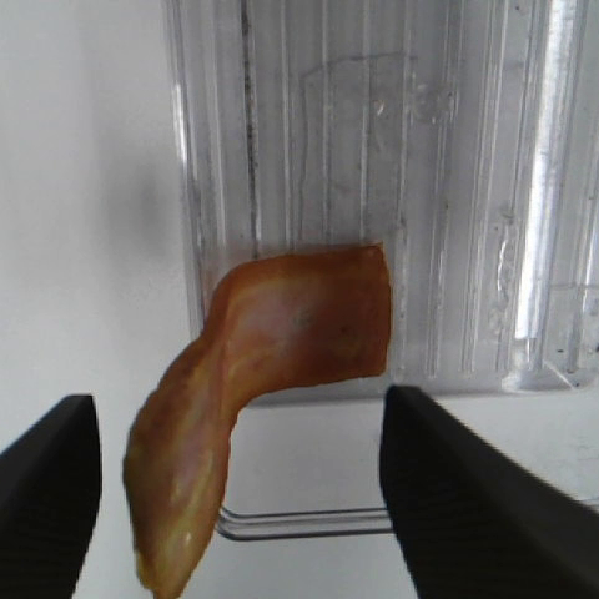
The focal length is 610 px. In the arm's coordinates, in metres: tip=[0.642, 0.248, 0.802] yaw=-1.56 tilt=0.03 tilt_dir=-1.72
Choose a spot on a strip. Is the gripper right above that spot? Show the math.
Strip: at (270, 343)
Going straight down, the gripper lands at: (230, 359)
Gap right in the picture ≈ 0.013 m
Gap up in the picture ≈ -0.013 m (measured in the arm's xy plane; from this camera angle, the point appears above the landing spot)
Picture right, in the arm's axes = (cos(yaw), sin(yaw)) = (cos(-1.56), sin(-1.56)) = (0.011, -1.000)
Picture up, in the arm's axes = (-sin(yaw), cos(yaw)) = (1.000, 0.011)
Move = gap right × picture right + gap up × picture up = 0.013 × (0.011, -1.000) + (-0.013) × (1.000, 0.011) = (-0.013, -0.013) m
Goal = tip + move = (0.642, 0.248) + (-0.013, -0.013) = (0.629, 0.235) m
Length of the move = √((-0.013)² + (-0.013)²) = 0.018 m
Lined up (within 0.02 m)? 0.018 < 0.02, so yes
